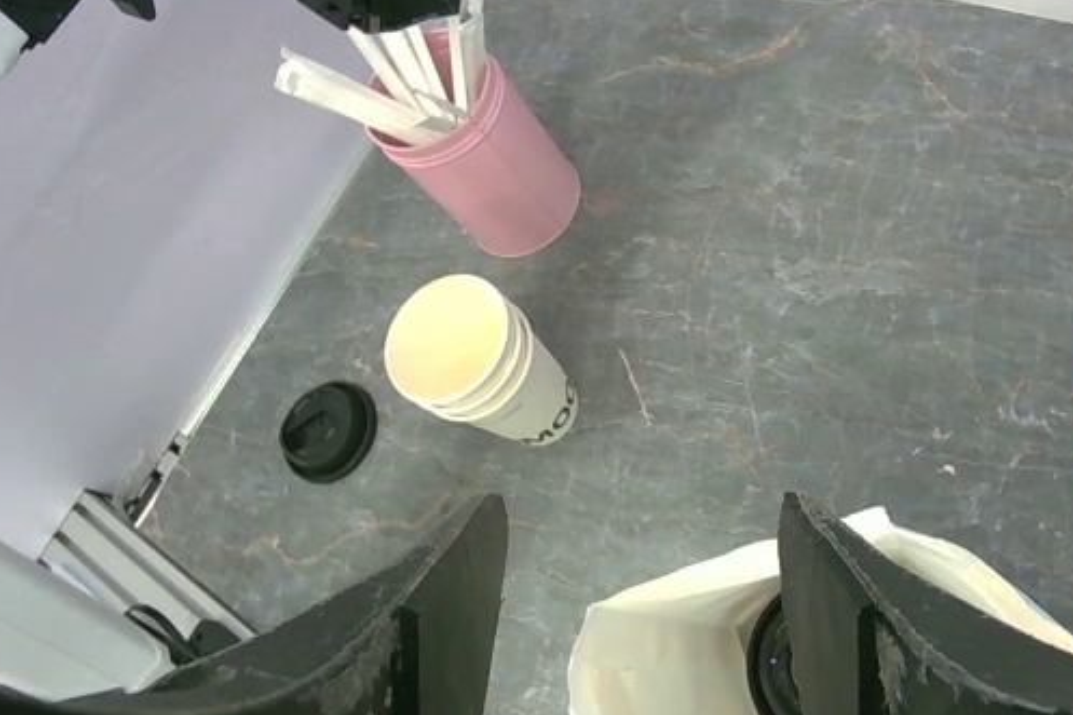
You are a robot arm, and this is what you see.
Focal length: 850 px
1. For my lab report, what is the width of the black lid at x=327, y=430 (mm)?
87
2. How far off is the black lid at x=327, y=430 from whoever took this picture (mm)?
703
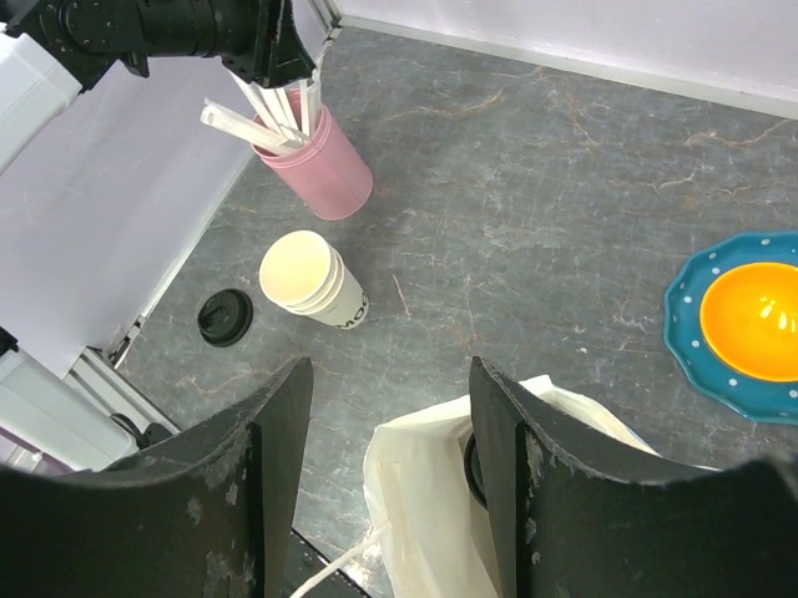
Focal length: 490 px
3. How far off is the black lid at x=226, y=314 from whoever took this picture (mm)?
709
